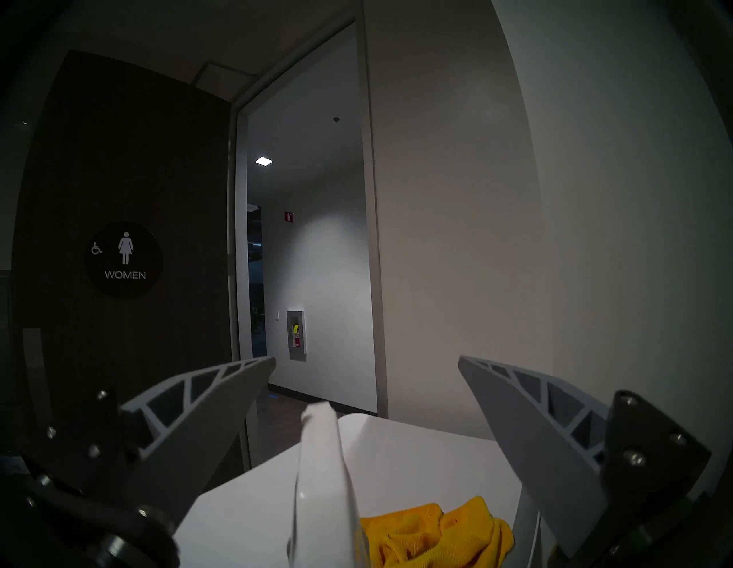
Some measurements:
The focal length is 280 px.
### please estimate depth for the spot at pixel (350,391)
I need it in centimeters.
301.2 centimeters

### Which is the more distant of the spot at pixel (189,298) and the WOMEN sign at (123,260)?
The spot at pixel (189,298)

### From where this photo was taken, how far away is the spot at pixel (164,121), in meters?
1.080 meters

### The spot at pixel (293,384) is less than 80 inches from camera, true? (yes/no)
No

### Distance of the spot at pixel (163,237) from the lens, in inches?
42.7 inches

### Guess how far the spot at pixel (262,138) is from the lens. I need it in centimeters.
236.5 centimeters

